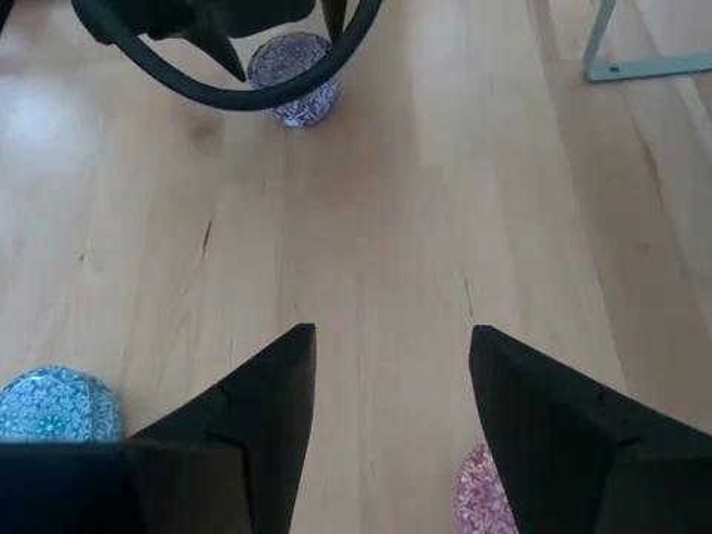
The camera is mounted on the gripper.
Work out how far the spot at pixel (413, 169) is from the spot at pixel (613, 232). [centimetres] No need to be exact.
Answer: Somewhere around 13 cm.
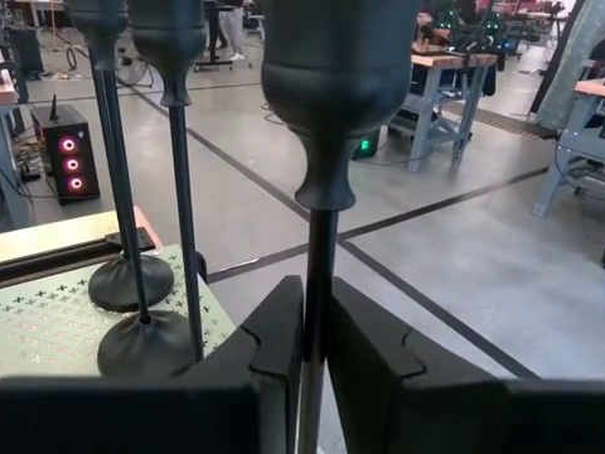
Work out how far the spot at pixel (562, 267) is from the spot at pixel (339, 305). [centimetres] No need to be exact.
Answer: Somewhere around 248 cm.
